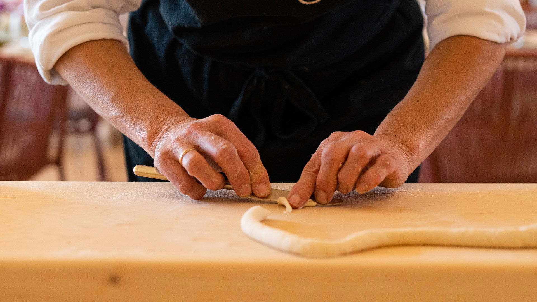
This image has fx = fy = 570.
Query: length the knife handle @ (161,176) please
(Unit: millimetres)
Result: ~131 mm.
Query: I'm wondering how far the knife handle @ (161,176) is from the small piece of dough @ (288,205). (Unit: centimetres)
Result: ~17.7 cm.
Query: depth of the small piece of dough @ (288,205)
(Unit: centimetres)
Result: ~66.8 cm.
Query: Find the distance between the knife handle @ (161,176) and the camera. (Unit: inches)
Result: ~29.0 in.
